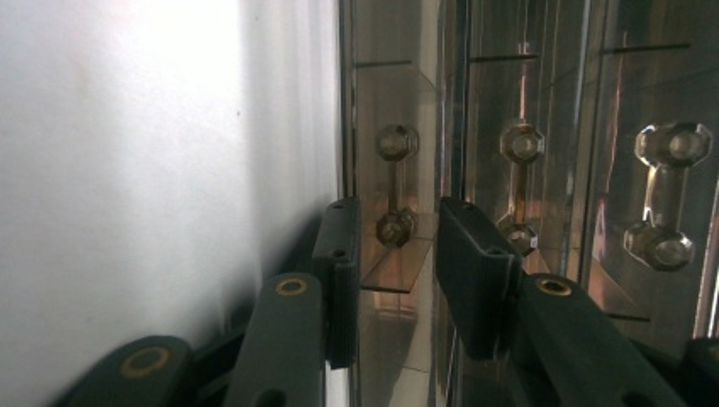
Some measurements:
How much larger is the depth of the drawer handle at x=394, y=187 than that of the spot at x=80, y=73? About 5.9 centimetres
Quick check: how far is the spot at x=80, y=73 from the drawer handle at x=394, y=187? About 7.2 centimetres
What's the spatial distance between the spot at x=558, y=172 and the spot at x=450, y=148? About 2.9 centimetres
